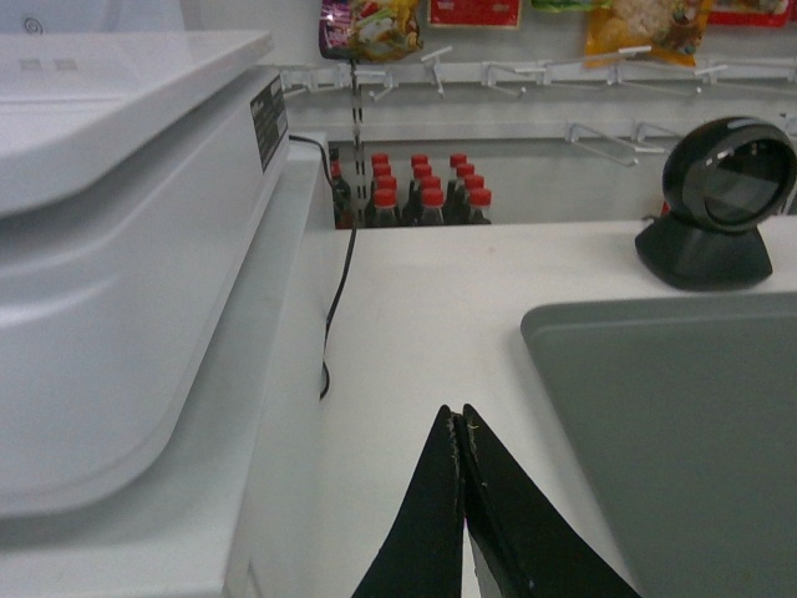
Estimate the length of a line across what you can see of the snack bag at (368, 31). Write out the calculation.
True span ≈ 17.3 cm
Edges: (319, 31), (419, 31)
Span in pixels = 419 − 319 = 100 px
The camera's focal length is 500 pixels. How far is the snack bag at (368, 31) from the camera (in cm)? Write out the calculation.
Depth = focal length × true span / span in pixels = 500 × 17.3 / 100 = 86.5 cm
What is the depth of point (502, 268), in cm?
47.3
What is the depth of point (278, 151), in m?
0.27
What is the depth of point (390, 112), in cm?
95.6
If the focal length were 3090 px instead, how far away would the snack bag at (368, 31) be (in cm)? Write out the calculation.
Depth = focal length × true span / span in pixels = 3090 × 17.3 / 100 = 534.6 cm
